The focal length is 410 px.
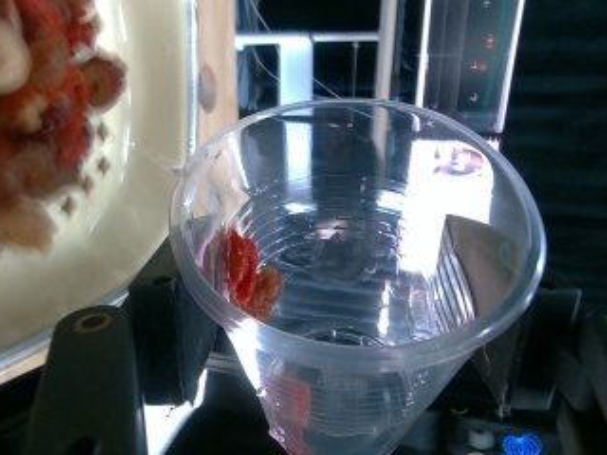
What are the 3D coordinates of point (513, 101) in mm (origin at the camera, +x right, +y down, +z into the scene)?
(954, -575, 1901)

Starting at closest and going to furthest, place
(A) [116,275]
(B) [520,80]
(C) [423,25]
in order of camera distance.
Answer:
(A) [116,275]
(C) [423,25]
(B) [520,80]

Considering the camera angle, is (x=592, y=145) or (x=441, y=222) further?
(x=592, y=145)

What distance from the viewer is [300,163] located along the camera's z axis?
12.3cm

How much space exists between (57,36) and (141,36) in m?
0.058

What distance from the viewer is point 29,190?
112 mm

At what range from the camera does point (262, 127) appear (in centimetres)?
10.4

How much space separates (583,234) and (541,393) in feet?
8.082

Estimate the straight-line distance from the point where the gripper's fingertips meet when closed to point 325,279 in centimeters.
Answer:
4.8

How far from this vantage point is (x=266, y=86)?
7.009ft

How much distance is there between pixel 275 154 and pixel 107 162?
79 mm

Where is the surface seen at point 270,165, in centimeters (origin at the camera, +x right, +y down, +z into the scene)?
(-0.9, -1.7, 11.6)

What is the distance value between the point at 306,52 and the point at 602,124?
1.387 meters

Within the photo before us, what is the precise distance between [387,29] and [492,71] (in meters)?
0.629

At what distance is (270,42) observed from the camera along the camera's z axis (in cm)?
176.3

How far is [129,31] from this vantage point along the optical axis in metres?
0.152

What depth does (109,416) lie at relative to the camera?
50 millimetres

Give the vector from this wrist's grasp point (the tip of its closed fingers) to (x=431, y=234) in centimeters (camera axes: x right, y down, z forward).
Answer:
(3.2, -0.4, 0.9)

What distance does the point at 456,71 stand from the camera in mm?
1782

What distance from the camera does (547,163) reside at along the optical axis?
6.557ft

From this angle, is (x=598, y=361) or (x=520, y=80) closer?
(x=598, y=361)

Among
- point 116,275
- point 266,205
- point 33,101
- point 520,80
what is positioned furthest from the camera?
point 520,80

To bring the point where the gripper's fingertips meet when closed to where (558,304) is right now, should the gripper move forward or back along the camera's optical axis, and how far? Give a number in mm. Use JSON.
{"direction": "back", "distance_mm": 41}

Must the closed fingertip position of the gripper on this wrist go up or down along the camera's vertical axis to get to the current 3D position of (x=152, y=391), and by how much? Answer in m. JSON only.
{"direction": "down", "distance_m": 0.025}

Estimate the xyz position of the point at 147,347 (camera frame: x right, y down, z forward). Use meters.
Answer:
(-0.028, 0.022, 0.074)
